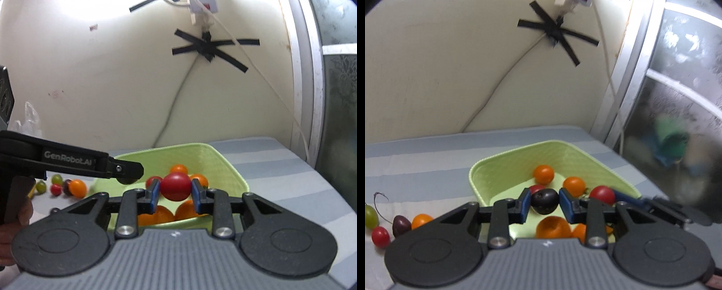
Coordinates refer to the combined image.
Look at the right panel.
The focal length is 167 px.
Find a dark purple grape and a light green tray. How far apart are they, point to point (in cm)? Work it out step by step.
Dark purple grape: at (545, 201), depth ≈ 12.9 cm
Light green tray: at (521, 160), depth ≈ 22.6 cm
Offset across the image ≈ 4.4 cm
Depth offset = 22.6 - 12.9 = 9.7 cm
Straight-line distance = sqrt(offset across the image^2 + depth offset^2) = sqrt(4.4^2 + 9.7^2) = 10.7 cm
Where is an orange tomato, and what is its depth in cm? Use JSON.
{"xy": [420, 219], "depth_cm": 11.5}
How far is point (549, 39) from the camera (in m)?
0.31
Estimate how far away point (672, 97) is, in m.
0.36
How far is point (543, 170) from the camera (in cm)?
23.6
